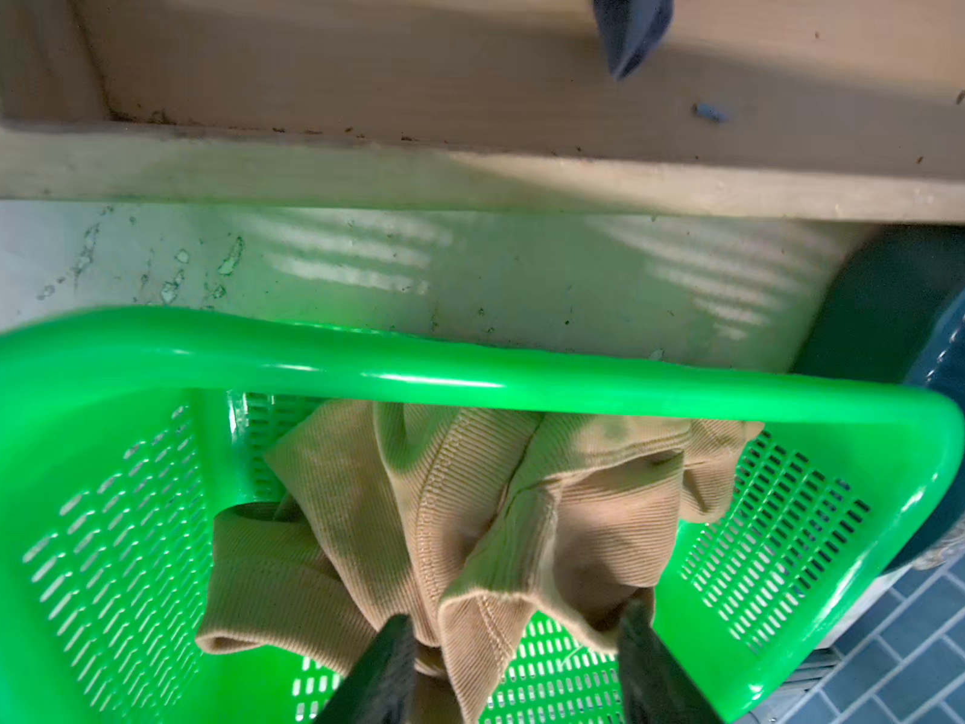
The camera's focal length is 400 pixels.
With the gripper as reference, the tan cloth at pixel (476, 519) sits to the left.
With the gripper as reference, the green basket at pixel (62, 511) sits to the left.
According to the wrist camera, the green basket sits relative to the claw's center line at 0.4 inches up.
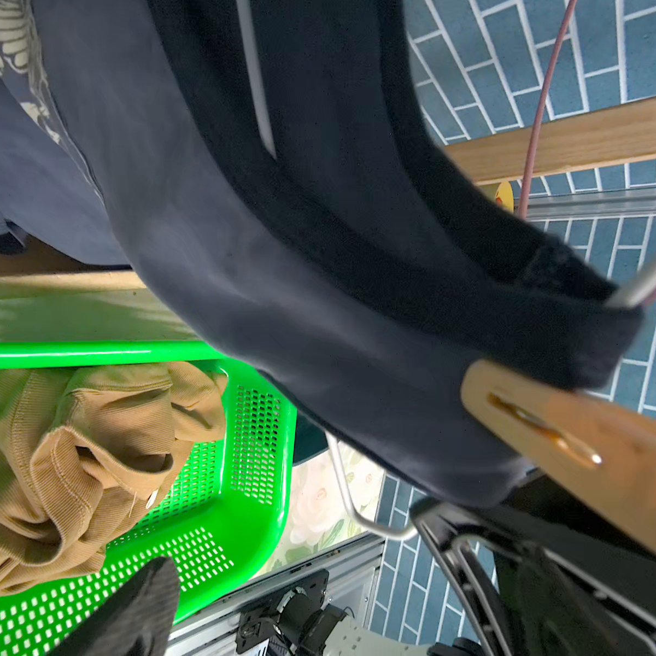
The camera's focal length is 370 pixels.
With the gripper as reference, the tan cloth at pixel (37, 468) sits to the left.
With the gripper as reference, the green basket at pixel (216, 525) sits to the left.
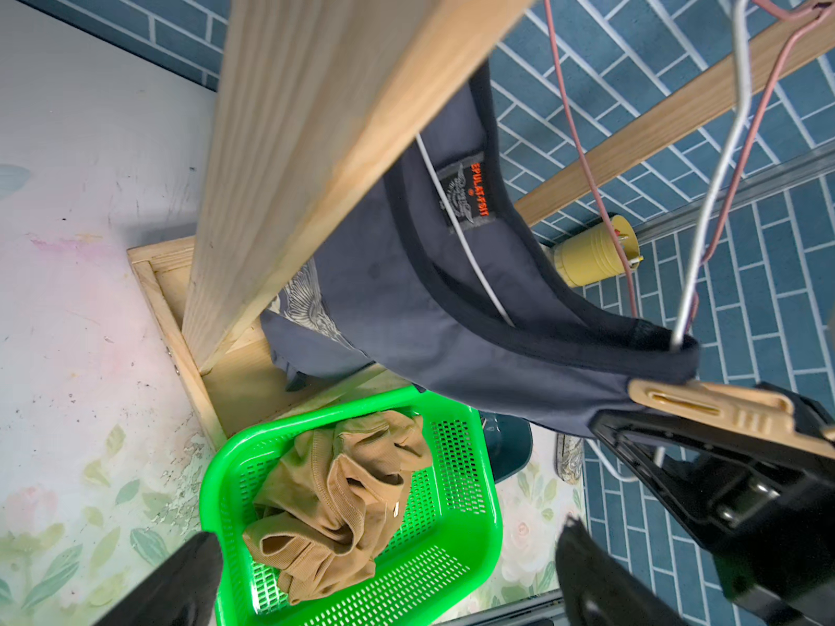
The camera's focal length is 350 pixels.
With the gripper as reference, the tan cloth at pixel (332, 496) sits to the left.
